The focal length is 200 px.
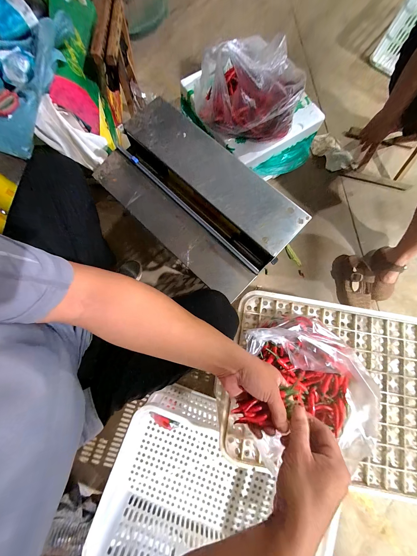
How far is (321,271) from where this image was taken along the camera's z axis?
34.05 inches

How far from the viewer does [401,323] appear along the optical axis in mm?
499

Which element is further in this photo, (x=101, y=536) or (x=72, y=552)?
(x=72, y=552)

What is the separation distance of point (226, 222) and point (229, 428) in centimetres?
49.6

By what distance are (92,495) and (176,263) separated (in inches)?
35.43

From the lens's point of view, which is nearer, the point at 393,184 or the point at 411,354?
the point at 411,354

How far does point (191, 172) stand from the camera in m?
0.462

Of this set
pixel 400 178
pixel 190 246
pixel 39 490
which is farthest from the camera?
pixel 400 178

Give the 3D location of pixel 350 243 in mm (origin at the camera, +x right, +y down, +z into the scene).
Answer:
(621, -155, 860)

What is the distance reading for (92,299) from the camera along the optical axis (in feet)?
0.820

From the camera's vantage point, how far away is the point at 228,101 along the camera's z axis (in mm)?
600

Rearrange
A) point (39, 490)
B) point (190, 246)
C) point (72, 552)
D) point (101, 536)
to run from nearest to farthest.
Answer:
point (39, 490)
point (190, 246)
point (101, 536)
point (72, 552)

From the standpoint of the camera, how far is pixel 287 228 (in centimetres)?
43.2

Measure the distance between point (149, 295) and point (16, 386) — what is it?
167 mm

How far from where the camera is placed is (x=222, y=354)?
0.294 meters

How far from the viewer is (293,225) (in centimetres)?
43.3

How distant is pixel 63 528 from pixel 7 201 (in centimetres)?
109.7

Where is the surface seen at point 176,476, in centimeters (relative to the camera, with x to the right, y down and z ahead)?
(-11.6, 72.6, 72.3)

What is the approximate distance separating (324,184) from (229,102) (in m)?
0.584

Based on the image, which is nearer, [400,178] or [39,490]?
[39,490]

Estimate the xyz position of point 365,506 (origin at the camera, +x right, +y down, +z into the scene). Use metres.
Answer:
(0.547, 0.797, 0.687)

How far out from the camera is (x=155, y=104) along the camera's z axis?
1.617ft

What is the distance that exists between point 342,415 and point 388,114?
0.919m
